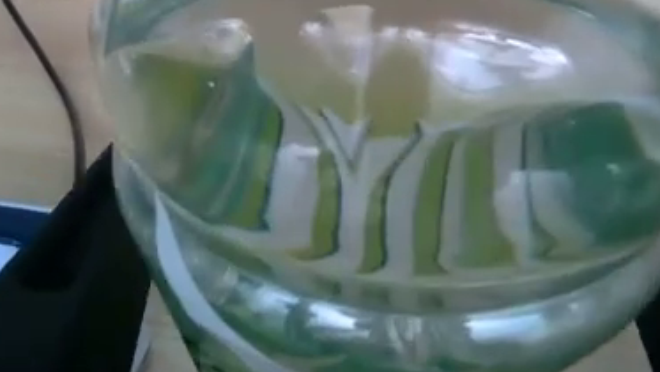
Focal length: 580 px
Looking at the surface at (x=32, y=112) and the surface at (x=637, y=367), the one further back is the surface at (x=32, y=112).
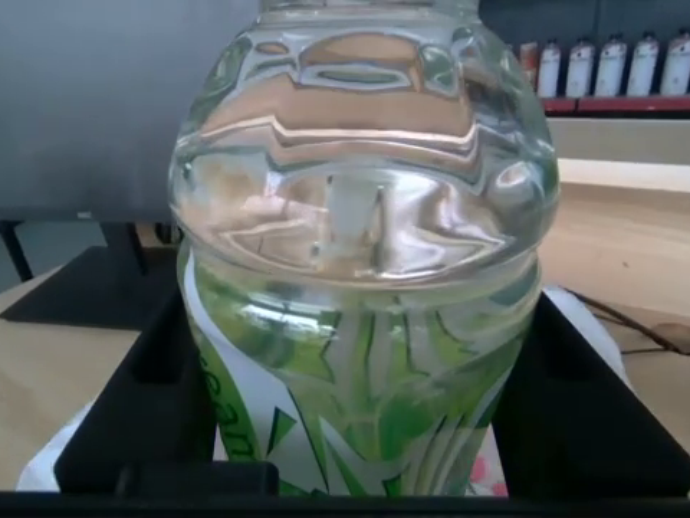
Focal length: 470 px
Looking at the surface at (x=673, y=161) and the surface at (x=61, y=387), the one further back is the surface at (x=61, y=387).
